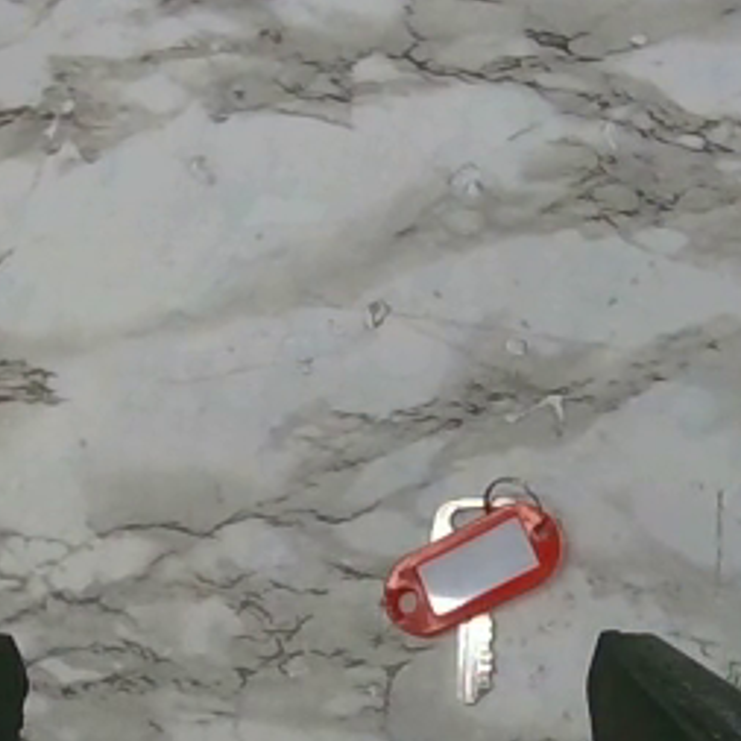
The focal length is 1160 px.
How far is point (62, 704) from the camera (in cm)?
32.8
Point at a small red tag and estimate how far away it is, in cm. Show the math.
Position in the image: (452, 581)
Edges: (391, 616), (557, 522)
Apparent size = sqrt((557 - 391)^2 + (616 - 522)^2) = 191 px
Real size: about 4.9 cm
Distance from the camera = focal length * real size / apparent size = 1160 * 4.9 / 191 = 29.8 cm
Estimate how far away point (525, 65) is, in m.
0.328
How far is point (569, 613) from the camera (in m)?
0.288
